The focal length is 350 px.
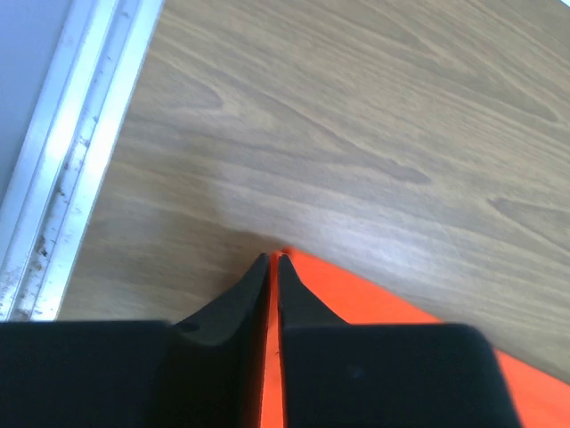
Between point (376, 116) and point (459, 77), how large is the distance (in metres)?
0.065

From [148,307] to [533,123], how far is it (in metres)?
0.274

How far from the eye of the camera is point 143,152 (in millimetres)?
173

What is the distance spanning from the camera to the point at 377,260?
21.6cm

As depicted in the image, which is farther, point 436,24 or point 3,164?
point 436,24

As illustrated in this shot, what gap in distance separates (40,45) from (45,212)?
84mm

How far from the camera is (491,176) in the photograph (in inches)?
9.21

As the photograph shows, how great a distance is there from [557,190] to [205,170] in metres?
0.250

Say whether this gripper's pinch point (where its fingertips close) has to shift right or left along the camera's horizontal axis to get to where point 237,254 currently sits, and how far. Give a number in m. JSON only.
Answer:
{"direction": "left", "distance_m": 0.022}

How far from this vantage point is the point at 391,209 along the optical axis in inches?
8.46

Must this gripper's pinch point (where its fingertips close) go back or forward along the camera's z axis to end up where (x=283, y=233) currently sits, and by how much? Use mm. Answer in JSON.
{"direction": "forward", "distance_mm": 48}

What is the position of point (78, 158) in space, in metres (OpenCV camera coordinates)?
(-0.108, -0.031, 0.179)

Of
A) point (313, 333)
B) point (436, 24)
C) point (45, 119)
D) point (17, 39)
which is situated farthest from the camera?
point (436, 24)

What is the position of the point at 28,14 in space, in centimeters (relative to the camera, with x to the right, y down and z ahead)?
(-12.1, -9.6, 16.2)

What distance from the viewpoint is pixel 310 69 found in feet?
0.630

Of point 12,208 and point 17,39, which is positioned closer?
point 17,39

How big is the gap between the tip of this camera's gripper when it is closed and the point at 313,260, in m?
0.058

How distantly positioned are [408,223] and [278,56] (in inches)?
4.94

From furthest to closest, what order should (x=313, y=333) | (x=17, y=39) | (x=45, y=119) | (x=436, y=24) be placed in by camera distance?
(x=436, y=24)
(x=45, y=119)
(x=17, y=39)
(x=313, y=333)

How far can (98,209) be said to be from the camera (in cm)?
17.0

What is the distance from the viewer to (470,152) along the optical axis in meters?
0.227

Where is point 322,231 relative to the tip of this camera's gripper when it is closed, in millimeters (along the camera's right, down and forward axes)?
(26, -9, 54)

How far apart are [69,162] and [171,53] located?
0.254ft

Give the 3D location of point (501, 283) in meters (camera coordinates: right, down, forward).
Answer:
(0.152, 0.046, 0.246)

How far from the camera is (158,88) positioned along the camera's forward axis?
0.172 metres

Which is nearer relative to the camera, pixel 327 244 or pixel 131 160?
pixel 131 160

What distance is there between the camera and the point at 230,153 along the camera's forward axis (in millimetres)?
184
